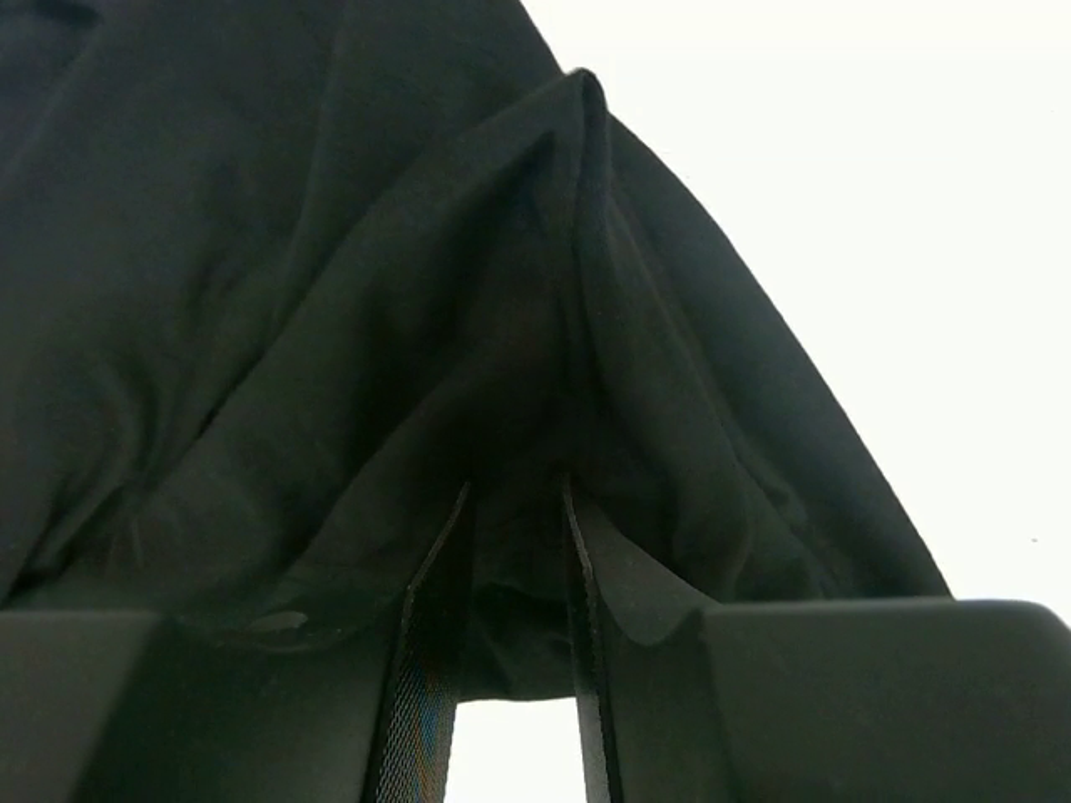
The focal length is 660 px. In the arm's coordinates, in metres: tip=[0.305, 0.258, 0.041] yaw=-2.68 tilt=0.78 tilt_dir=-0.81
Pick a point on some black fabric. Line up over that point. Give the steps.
Black fabric: at (343, 263)
Going straight down, the gripper lands at: (522, 487)
Offset right in the picture ≈ -0.037 m
Offset up in the picture ≈ 0.052 m
Picture right, in the arm's axes = (cos(yaw), sin(yaw)) = (cos(-2.68), sin(-2.68)) = (-0.895, -0.445)
Picture up, in the arm's axes = (-sin(yaw), cos(yaw)) = (0.445, -0.895)
Move = offset right · picture right + offset up · picture up = -0.037 · (-0.895, -0.445) + 0.052 · (0.445, -0.895) = (0.056, -0.030) m
Target = tip + move = (0.305, 0.258) + (0.056, -0.030) = (0.361, 0.228) m
Length of the move = √(0.056² + (-0.030)²) = 0.064 m
Lined up before the move (within 0.02 m)? 0.064 ≥ 0.02, so no
